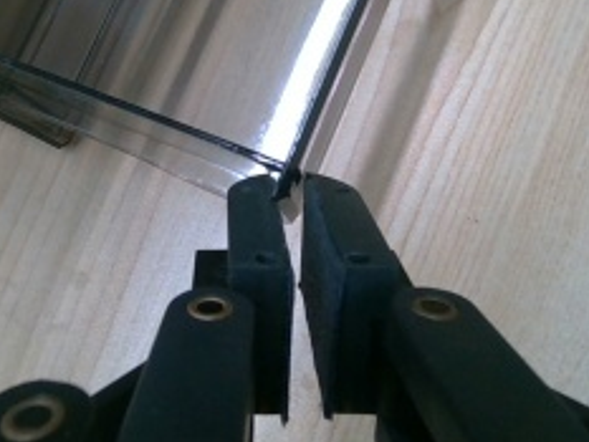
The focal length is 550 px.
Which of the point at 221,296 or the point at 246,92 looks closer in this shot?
the point at 221,296

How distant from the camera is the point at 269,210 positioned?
0.307 ft

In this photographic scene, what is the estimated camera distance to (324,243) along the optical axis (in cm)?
8.8

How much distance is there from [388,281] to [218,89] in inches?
4.29

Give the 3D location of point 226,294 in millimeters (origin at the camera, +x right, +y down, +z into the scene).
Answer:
(-9, 10, 75)

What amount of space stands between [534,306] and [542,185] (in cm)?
3.2

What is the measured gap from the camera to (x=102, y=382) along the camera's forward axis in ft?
0.523

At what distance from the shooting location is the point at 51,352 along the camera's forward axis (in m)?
0.162

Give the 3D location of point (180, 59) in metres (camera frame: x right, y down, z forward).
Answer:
(-0.037, -0.052, 0.171)

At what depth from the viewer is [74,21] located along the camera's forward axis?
17.3 cm

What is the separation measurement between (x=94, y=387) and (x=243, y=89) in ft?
0.330

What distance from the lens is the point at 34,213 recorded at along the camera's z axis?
0.554 ft

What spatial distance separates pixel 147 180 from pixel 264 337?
101 mm

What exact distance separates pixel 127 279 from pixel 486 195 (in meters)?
0.106

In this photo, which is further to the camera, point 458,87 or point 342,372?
point 458,87

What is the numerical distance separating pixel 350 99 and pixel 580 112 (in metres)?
0.061

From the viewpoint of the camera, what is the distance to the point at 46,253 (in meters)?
0.167

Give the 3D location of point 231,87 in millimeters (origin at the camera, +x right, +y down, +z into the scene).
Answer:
(-20, -42, 168)

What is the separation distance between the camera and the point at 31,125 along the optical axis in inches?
5.84

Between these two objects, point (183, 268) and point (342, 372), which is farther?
point (183, 268)

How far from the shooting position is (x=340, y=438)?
15.1 cm
